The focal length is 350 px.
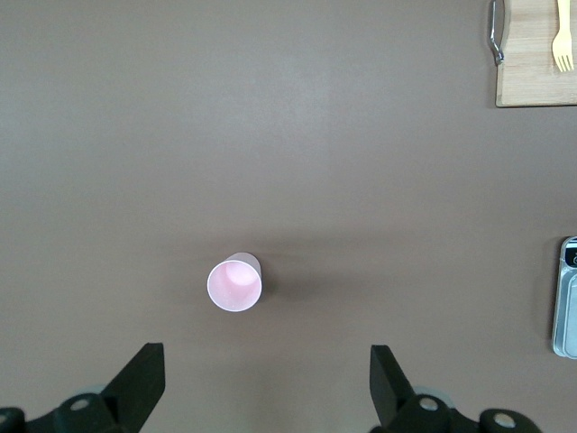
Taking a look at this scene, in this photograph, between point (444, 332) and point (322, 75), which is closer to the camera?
point (322, 75)

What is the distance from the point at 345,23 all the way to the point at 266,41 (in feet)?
0.39

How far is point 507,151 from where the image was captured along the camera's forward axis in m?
0.54

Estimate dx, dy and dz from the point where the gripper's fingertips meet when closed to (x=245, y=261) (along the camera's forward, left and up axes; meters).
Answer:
(0.352, 0.057, 0.002)

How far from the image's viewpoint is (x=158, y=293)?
58.2 cm

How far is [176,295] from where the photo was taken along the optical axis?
583 millimetres

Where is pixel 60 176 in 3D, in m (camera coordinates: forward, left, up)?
(0.550, 0.366, 0.070)

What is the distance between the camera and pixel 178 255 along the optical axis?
57.1 centimetres

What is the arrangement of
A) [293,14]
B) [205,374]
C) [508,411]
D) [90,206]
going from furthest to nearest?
[205,374], [90,206], [293,14], [508,411]

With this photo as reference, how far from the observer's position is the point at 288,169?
545 millimetres

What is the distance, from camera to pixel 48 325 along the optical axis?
1.947ft

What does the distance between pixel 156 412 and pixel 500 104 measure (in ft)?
2.52

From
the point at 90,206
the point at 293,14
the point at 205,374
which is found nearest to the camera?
the point at 293,14

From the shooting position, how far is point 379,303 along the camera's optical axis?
580 mm

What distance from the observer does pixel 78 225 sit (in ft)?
1.85

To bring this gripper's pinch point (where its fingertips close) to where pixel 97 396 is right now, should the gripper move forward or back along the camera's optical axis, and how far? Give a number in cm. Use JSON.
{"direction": "back", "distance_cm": 5.4}

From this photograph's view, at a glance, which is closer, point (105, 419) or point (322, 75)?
point (105, 419)

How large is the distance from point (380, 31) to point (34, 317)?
72.5 centimetres

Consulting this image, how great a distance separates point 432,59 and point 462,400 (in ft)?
1.88

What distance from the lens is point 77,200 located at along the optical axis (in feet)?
1.83

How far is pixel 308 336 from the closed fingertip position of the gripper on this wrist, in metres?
0.45

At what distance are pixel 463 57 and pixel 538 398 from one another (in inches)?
23.09

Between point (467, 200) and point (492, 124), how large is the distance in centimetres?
12.0

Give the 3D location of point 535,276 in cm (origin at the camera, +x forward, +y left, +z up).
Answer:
(56.8, -40.0, -9.2)

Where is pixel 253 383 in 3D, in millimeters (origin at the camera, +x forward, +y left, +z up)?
(608, 66, -286)

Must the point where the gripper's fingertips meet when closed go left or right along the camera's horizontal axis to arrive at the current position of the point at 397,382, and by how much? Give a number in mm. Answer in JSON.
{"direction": "right", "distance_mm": 46}

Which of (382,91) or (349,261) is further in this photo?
(349,261)
